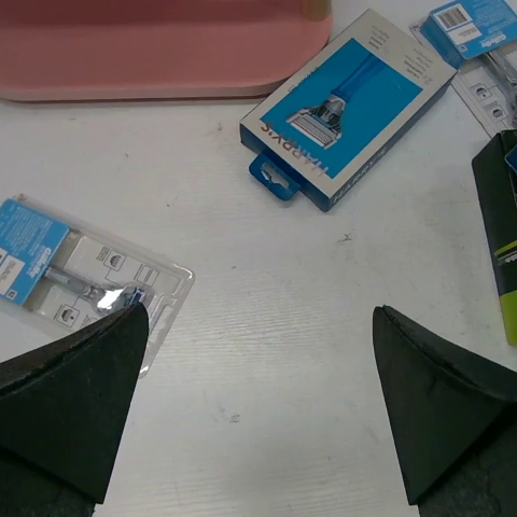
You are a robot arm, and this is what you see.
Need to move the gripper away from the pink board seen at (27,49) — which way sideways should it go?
Right

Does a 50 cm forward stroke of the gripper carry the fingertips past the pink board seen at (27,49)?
Yes

